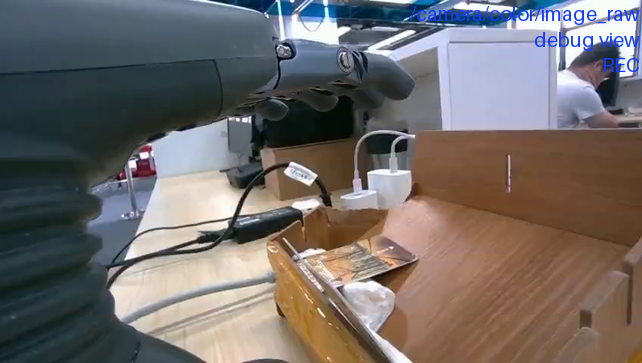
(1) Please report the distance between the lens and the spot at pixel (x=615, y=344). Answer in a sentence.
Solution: In this image, the depth of the spot at pixel (x=615, y=344) is roughly 10.7 cm.
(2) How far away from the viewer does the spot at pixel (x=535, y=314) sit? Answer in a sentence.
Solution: The estimated depth of the spot at pixel (x=535, y=314) from the camera is 14.9 cm.
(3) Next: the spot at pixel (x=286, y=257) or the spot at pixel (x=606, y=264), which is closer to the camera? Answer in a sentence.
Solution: Of the two, the spot at pixel (x=286, y=257) and the spot at pixel (x=606, y=264), the one nearest the camera is the spot at pixel (x=606, y=264).
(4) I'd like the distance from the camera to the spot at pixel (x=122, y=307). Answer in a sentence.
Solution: The camera is separated from the spot at pixel (x=122, y=307) by 33.3 cm.
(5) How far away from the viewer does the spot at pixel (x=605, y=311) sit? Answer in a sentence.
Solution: In camera coordinates, the spot at pixel (x=605, y=311) has a depth of 10.1 cm.
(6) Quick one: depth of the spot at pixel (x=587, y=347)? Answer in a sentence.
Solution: The distance between the lens and the spot at pixel (x=587, y=347) is 9.6 cm.
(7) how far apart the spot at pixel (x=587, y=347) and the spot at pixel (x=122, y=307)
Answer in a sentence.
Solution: Taking depth into account, the spot at pixel (x=587, y=347) and the spot at pixel (x=122, y=307) are 37.6 cm apart.
